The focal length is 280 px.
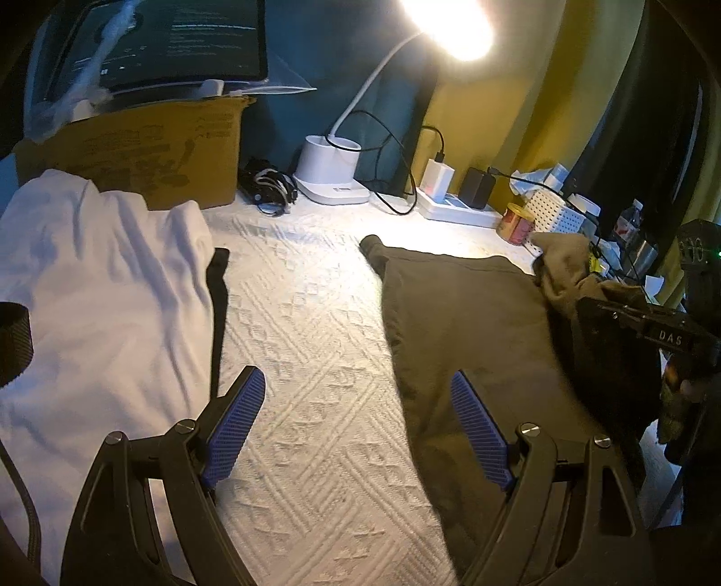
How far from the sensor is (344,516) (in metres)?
0.109

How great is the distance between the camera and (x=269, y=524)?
96mm

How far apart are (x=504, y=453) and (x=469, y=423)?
0.088 feet

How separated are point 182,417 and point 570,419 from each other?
0.973 feet

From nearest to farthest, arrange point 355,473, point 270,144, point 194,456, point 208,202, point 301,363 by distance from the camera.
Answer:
point 194,456, point 355,473, point 301,363, point 208,202, point 270,144

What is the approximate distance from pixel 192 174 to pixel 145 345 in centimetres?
18.9

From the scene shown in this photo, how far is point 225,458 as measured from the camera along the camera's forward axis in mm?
70

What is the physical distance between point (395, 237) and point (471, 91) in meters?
0.269

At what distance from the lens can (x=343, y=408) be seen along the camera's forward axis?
0.156 meters

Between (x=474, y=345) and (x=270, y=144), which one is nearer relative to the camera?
(x=474, y=345)

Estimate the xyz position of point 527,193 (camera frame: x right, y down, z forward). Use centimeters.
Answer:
(30.7, -19.0, 40.9)

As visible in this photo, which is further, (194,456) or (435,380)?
(435,380)

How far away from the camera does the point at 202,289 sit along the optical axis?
0.164 metres

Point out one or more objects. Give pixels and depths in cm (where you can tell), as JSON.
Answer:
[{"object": "black strap", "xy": [219, 316], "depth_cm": 17.3}, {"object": "power strip", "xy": [455, 208], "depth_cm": 40.2}, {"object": "cardboard box", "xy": [149, 149], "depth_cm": 17.1}, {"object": "dark olive-brown garment", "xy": [469, 325], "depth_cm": 22.8}, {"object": "white garment", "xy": [99, 289]}]

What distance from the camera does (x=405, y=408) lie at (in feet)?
0.541

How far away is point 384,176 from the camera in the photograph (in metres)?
0.426

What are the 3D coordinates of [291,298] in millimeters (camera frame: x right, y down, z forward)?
(-52, 0, 209)

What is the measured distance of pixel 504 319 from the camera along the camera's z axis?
25.4 cm
